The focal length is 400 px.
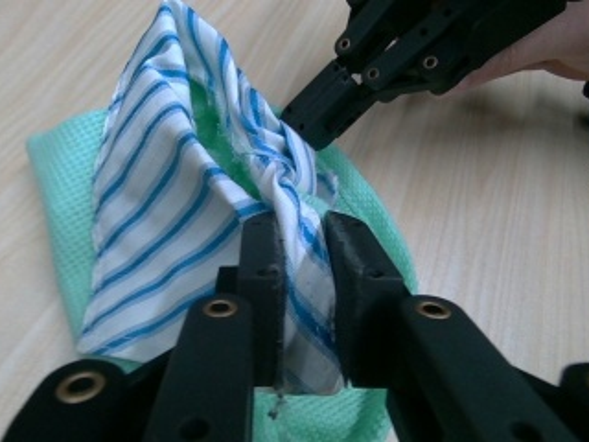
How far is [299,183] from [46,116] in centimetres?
15.9

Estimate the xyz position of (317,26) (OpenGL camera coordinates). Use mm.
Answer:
(16, 138, -283)

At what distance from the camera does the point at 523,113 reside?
0.27 m

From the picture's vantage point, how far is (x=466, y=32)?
0.490 feet

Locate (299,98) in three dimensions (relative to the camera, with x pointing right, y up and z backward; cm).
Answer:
(0.2, 5.5, -17.9)

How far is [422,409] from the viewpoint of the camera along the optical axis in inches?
2.52

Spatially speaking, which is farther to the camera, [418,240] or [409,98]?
[409,98]

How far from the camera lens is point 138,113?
0.13 m

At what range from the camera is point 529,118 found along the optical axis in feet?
0.89

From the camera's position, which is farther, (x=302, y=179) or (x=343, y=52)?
(x=343, y=52)

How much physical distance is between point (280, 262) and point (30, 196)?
0.486 feet

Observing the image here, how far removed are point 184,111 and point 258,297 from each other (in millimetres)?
72

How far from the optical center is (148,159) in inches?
5.02

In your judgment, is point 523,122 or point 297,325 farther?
point 523,122

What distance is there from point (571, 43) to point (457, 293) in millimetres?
118

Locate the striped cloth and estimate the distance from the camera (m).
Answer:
(181, 194), 0.119 m

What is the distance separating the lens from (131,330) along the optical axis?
0.406ft

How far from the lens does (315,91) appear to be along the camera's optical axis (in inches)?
6.89
